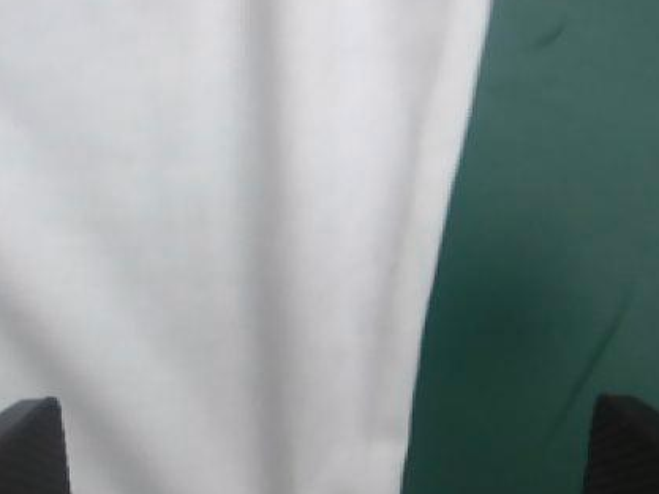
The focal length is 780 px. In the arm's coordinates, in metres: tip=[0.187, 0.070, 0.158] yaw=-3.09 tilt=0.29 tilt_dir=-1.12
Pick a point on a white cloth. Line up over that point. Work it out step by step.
White cloth: at (133, 150)
Going straight down, the gripper lands at: (352, 341)
Gap right in the image: about -0.058 m
Gap up in the image: about 0.048 m
Image right, in the arm's axes = (cos(yaw), sin(yaw)) = (cos(-3.09), sin(-3.09)) = (-0.999, -0.052)
Image up, in the arm's axes = (-sin(yaw), cos(yaw)) = (0.052, -0.999)
Move = gap right * image right + gap up * image up = -0.058 * (-0.999, -0.052) + 0.048 * (0.052, -0.999) = (0.060, -0.045) m
New position = tip + move = (0.187, 0.070) + (0.060, -0.045) = (0.247, 0.025) m
Distance to move = sqrt(0.060^2 + (-0.045)^2) = 0.075 m
Lined up already (within 0.02 m)? 0.075 >= 0.02, so no
